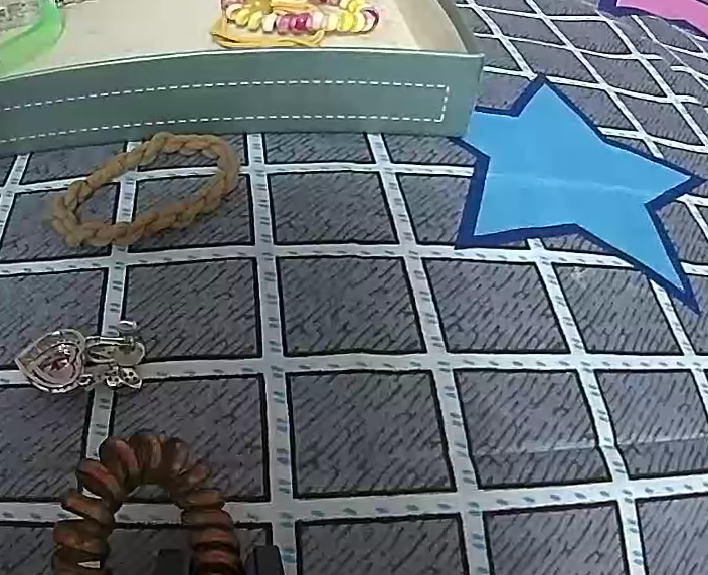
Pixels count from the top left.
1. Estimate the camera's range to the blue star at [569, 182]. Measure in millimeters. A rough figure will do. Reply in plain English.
221 mm from the camera.
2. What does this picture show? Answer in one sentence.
It shows hair ties, a silver heart-shaped trinket and a blue star cutout on a grid-patterned cloth, next to a shallow box with more small items in it.
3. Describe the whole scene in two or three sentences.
A dark grey surface with a pattern of pale grid lines holds several small accessories, including a tan braided loop, a brown coiled band and a silver piece with a heart shape. A bright blue star with a dark blue border lies at the right. At the top is a shallow grey-green box with a white dashed outline on its side, holding a few items such as a beaded loop.
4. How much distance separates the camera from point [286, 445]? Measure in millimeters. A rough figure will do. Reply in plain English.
139 mm from the camera.
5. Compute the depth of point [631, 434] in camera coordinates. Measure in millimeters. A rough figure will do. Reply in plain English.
The depth is 153 mm.
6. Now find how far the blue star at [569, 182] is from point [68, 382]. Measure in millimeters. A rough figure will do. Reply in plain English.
About 183 mm, straight-line.
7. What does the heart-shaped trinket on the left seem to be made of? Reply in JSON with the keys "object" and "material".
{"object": "heart-shaped trinket", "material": "silver-coloured metal"}
